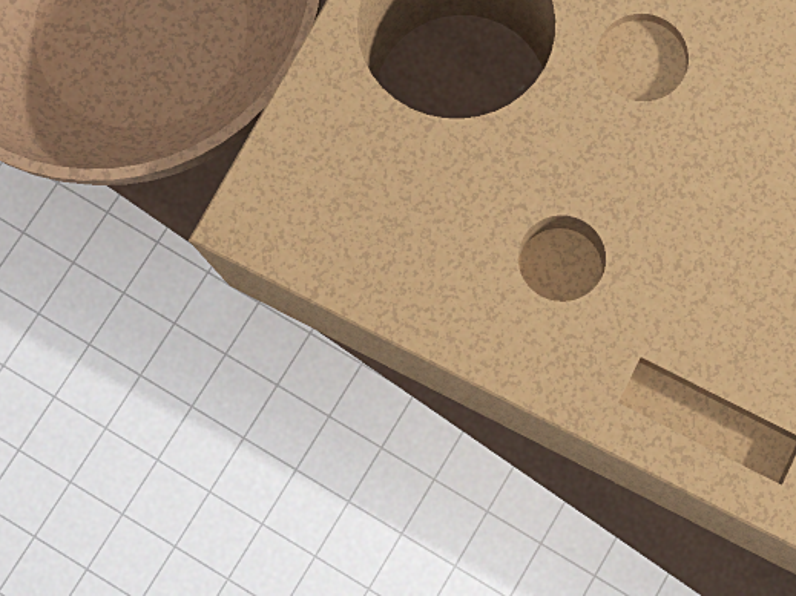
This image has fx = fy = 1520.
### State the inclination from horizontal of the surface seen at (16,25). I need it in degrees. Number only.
42

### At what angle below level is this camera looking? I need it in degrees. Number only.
79

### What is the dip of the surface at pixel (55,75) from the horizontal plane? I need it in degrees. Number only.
1

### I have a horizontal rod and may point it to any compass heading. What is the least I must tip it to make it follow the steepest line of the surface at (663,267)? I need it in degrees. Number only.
0

